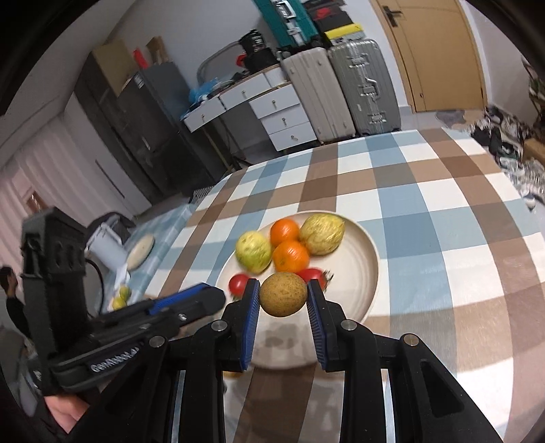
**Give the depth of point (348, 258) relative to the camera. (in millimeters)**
about 236 mm

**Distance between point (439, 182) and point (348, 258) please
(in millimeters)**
about 196 mm

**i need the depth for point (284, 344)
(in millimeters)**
about 198 mm

